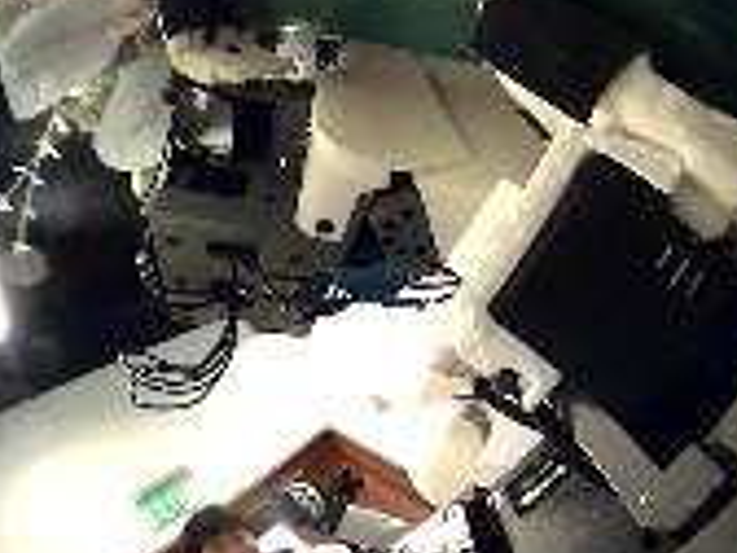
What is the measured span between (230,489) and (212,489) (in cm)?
9.0

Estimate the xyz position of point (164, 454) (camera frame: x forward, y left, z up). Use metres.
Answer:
(1.480, 1.113, -0.962)

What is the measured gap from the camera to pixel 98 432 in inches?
58.33

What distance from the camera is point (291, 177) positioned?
0.101m

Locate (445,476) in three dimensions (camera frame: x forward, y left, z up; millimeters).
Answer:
(417, -109, -283)

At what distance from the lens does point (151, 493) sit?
1.253 m

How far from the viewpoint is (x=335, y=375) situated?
216.7 cm

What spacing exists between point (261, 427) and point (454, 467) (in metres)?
1.643

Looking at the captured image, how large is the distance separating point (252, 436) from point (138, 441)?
679mm

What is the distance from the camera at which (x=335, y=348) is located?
2.392 m

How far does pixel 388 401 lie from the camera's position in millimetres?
1994

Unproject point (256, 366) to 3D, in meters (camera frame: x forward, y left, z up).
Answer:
(2.193, 0.780, -0.625)

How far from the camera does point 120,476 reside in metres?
1.290

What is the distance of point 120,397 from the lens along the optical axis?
175.8cm

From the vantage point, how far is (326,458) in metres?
1.693

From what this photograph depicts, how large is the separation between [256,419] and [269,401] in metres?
0.152

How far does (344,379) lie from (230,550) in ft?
4.995
